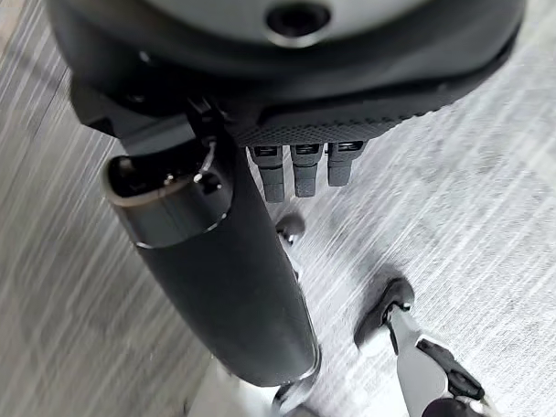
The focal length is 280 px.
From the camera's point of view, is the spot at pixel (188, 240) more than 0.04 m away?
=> Yes
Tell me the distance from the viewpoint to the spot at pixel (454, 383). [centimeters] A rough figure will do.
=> 36 cm
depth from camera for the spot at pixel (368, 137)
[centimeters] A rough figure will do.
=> 8 cm
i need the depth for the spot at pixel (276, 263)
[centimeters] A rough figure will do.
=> 8 cm
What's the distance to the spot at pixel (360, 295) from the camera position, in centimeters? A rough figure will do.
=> 64 cm
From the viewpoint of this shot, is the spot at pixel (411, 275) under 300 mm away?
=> No
